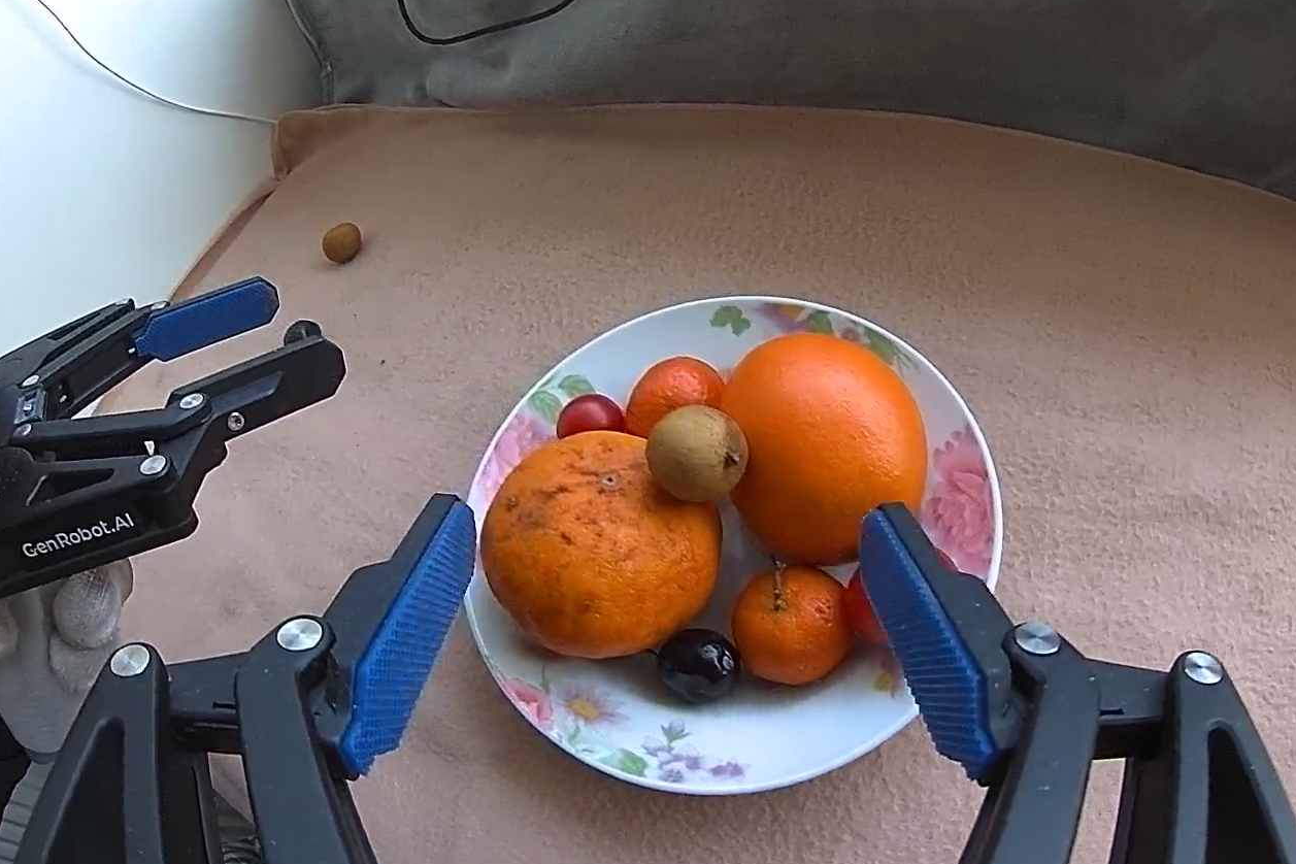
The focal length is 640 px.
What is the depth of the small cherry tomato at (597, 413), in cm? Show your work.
True size: about 2.3 cm
Edge pixels: (558, 417), (622, 411)
Size in pixels = sqrt((622 - 558)^2 + (417 - 411)^2) = 64 px
Distance = focal length * true size / size in pixels = 640 * 2.3 / 64 = 23.0 cm
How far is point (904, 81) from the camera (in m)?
0.302
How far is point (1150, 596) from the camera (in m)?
0.161
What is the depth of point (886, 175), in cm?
31.2
